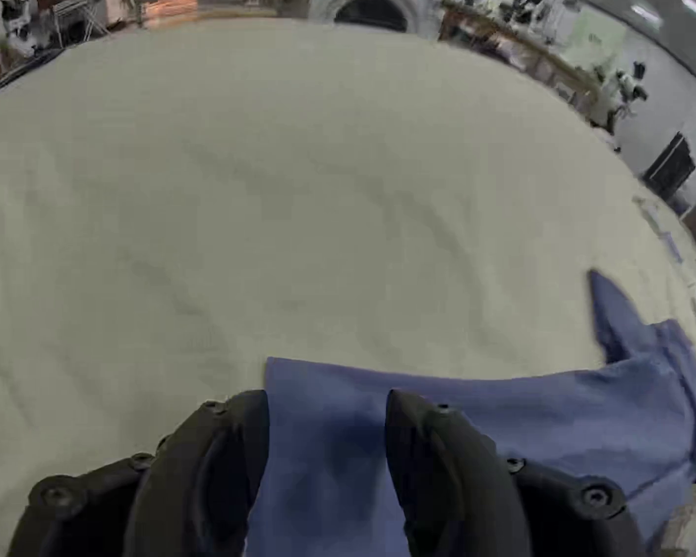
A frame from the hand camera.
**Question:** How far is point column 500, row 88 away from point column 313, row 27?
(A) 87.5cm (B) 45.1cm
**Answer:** B

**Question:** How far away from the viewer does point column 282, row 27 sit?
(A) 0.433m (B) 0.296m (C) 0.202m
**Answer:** A

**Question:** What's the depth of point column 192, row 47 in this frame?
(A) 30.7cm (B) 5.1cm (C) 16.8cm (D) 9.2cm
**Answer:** A

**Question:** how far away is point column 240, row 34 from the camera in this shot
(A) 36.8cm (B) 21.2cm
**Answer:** A

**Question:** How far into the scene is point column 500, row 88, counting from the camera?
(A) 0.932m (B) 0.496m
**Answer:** B

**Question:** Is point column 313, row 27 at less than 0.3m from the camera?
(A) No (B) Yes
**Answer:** A

